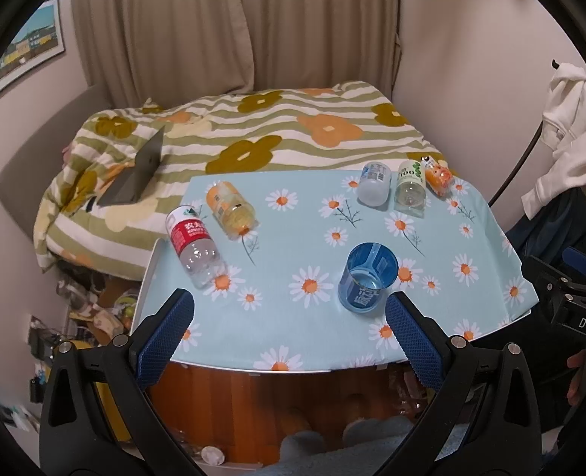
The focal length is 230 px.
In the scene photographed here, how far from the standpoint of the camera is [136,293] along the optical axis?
85.7 centimetres

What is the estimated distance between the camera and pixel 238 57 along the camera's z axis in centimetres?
105.7

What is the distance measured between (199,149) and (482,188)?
1.24m

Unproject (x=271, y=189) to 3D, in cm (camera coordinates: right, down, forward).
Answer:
(-4.4, -9.9, 46.4)

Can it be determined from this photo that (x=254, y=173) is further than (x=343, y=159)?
No

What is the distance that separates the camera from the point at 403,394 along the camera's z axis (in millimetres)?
777

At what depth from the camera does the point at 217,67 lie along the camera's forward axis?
1.13 m

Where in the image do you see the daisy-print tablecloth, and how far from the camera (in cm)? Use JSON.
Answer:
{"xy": [293, 229], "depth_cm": 40.4}

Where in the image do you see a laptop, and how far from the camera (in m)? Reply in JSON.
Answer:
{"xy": [136, 173], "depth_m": 0.653}

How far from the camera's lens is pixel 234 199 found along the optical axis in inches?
14.56

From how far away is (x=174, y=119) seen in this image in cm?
102.6

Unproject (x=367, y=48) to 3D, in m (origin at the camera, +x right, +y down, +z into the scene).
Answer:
(0.523, -1.287, 1.133)

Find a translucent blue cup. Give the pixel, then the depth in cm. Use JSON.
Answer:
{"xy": [368, 278], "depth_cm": 34.0}

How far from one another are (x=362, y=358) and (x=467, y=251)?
0.972 feet

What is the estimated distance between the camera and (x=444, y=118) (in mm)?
874

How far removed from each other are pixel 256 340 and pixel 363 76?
1753 millimetres

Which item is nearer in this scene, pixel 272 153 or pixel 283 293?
pixel 283 293

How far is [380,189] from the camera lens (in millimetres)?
393

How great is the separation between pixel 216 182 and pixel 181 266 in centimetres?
21.4

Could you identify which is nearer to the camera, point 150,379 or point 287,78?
point 150,379
